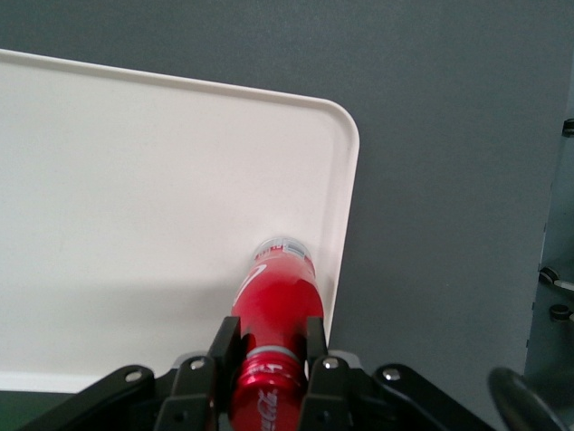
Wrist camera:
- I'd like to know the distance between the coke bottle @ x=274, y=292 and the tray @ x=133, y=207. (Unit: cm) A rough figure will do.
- 16 cm.
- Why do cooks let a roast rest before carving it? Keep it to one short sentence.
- Resting helps the meat hold on to its juices when it is sliced.
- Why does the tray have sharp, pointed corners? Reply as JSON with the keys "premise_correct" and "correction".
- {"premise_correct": false, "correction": "The visible corner of the tray is rounded, not sharp and pointed."}
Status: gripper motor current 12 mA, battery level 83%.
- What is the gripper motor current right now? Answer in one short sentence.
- The gripper motor current is 12 mA.
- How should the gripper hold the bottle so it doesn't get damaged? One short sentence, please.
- Grip it firmly but gently around the middle so it neither slips nor gets crushed.
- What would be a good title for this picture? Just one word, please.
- Grasp
